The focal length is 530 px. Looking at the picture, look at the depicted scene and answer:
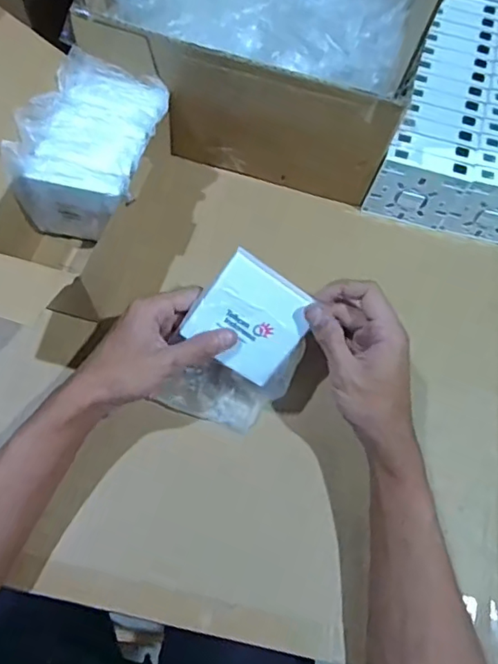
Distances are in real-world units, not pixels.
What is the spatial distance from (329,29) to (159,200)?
26.1cm

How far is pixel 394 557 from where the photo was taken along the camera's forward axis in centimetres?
39.6

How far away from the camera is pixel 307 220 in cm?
77.3

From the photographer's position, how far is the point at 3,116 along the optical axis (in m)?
0.491

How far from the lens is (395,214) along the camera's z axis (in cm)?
58.2

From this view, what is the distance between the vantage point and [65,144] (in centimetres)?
46.5

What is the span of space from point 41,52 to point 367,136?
1.048 feet

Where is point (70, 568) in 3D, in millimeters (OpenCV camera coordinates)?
(-143, 189, 431)

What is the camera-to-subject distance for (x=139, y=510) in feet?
1.502

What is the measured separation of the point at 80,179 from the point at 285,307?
8.31 inches

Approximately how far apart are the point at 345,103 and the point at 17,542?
1.469 ft

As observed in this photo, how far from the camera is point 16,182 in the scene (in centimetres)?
45.8

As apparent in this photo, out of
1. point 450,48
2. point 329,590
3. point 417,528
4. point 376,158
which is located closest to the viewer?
point 417,528

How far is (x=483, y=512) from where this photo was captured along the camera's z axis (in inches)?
18.79

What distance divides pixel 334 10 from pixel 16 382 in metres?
0.510

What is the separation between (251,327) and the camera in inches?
17.22

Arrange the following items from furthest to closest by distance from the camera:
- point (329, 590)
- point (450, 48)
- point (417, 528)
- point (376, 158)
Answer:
point (450, 48) > point (376, 158) > point (329, 590) > point (417, 528)

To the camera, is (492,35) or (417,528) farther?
(492,35)

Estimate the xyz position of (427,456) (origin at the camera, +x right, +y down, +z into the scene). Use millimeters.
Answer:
(168, 117, 505)

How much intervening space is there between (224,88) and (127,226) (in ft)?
0.544

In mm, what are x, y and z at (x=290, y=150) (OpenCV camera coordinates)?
(43, -188, 550)

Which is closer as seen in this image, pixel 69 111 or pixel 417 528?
pixel 417 528

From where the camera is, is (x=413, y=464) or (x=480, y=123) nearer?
(x=413, y=464)
